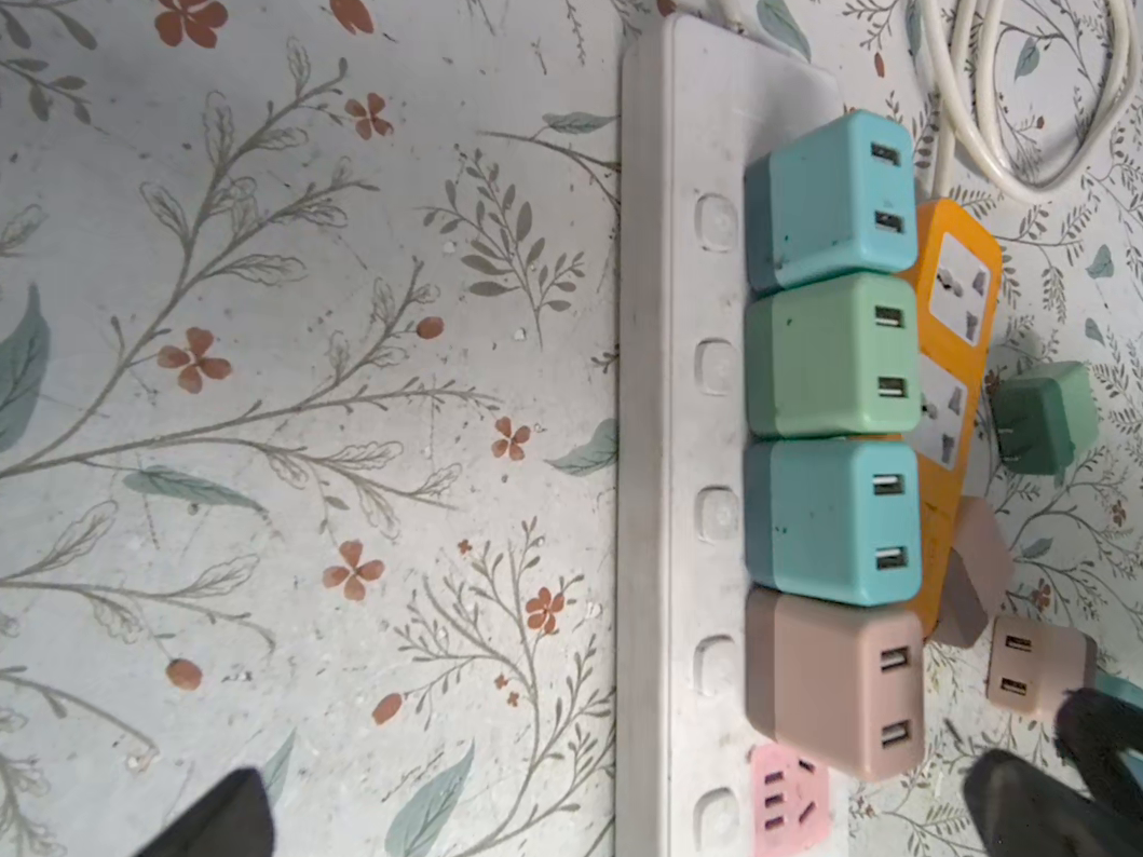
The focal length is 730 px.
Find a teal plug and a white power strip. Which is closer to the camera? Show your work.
Teal plug: pixel (833, 513), depth ≈ 19.3 cm
White power strip: pixel (718, 99), depth ≈ 22.5 cm
Comparison: 19.3 < 22.5
Answer: teal plug
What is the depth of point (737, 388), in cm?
22.4
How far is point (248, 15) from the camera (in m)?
0.18
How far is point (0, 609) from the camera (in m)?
0.15
